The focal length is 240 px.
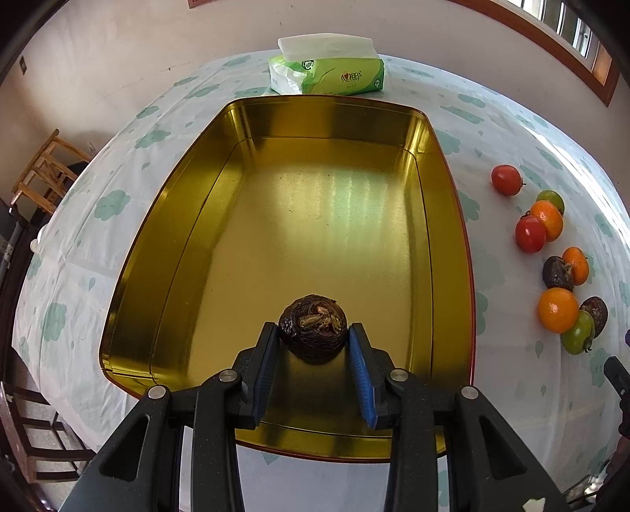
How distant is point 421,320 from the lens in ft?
0.444

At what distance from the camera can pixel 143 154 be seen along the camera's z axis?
9.16 inches

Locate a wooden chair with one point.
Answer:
(43, 173)

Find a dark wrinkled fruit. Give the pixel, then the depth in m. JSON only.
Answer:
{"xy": [314, 333], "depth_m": 0.109}

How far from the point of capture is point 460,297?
100mm

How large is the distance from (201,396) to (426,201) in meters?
0.186

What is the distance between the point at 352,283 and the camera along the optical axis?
14.8 centimetres

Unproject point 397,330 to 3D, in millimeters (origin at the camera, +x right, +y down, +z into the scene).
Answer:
(50, 37, 134)

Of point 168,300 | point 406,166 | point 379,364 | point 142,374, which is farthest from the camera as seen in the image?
point 406,166

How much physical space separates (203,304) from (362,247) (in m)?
0.111

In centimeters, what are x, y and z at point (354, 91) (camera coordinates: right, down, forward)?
(5.3, -23.0, 25.2)

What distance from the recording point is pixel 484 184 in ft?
0.612

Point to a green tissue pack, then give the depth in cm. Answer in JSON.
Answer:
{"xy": [327, 71], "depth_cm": 21.4}

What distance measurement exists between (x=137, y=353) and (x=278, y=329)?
0.301 feet

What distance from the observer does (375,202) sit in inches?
6.90

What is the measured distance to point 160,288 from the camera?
0.138 meters

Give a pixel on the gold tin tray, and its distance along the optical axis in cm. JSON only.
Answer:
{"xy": [197, 221], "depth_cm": 17.3}

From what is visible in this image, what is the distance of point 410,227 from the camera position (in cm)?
16.5

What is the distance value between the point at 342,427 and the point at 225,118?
0.245 metres

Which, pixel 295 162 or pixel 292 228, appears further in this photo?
pixel 295 162

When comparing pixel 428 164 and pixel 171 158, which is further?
pixel 171 158
